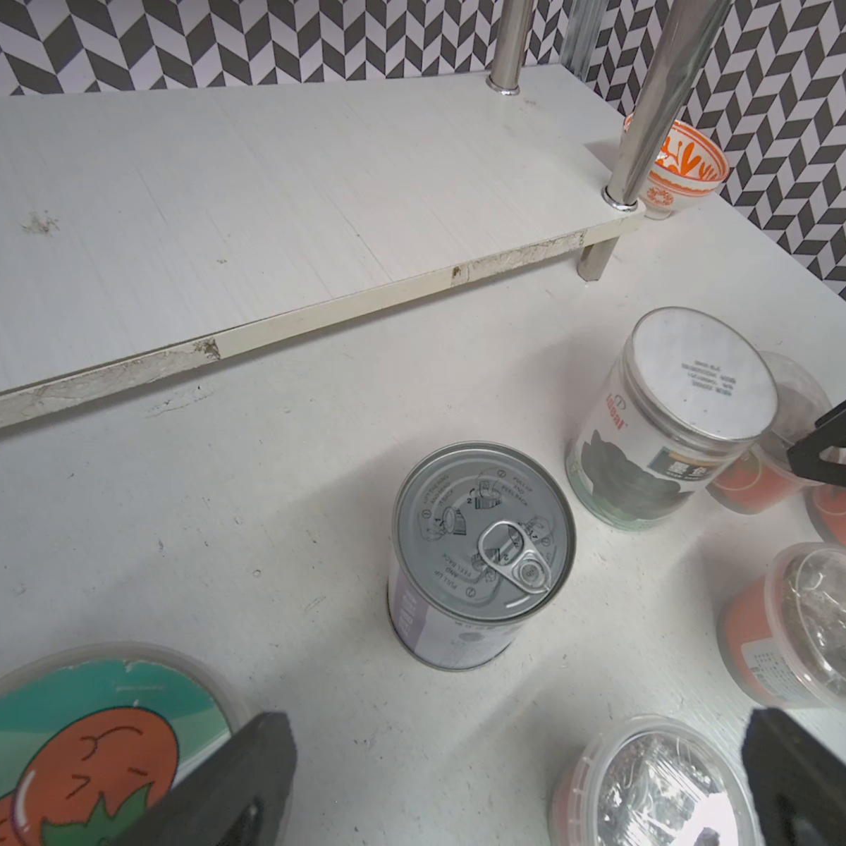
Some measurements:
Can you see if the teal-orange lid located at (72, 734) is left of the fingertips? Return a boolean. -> True
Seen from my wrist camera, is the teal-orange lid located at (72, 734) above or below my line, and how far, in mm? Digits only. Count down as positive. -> +30
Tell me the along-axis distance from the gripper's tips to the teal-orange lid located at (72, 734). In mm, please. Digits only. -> 17
